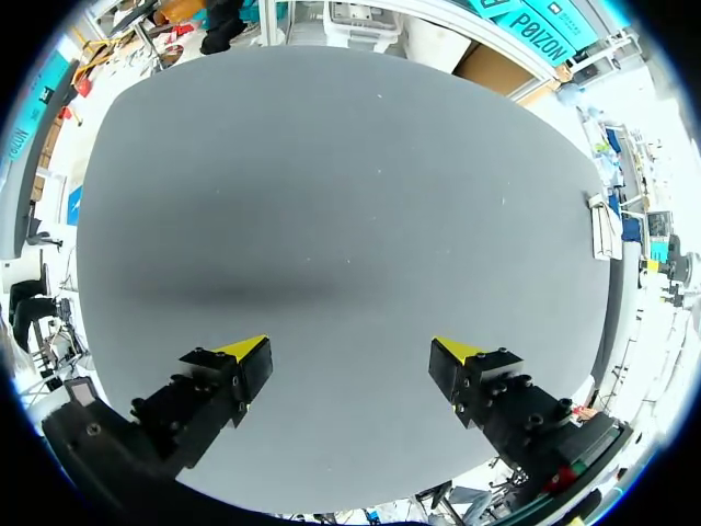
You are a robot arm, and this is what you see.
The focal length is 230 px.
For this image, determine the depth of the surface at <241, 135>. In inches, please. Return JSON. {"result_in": 7.6}
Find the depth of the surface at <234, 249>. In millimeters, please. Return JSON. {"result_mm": 195}
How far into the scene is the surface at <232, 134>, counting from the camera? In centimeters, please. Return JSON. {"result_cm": 19.2}
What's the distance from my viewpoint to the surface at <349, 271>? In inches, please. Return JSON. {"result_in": 8.5}
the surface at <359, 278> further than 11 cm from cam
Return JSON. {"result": true}
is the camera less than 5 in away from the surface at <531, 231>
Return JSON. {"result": false}
